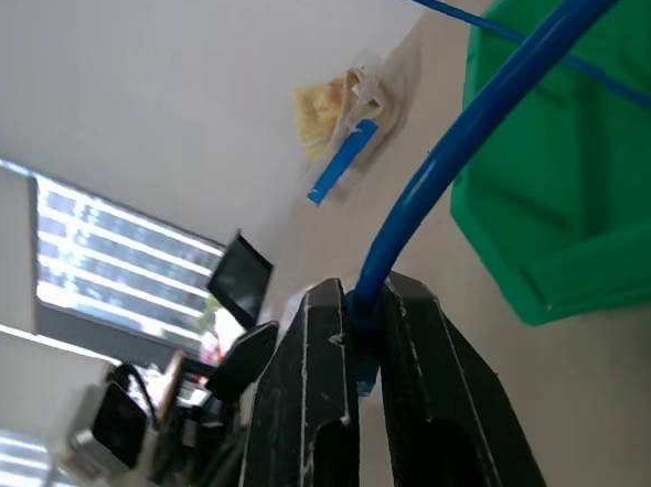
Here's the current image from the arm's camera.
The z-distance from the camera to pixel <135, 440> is 9 inches.
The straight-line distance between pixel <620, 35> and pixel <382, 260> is 9 inches.
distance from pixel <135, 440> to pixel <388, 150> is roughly 16 inches
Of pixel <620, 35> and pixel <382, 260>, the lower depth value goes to pixel <382, 260>.
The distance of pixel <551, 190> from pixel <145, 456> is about 10 inches.
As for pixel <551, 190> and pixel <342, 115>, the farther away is pixel <342, 115>.
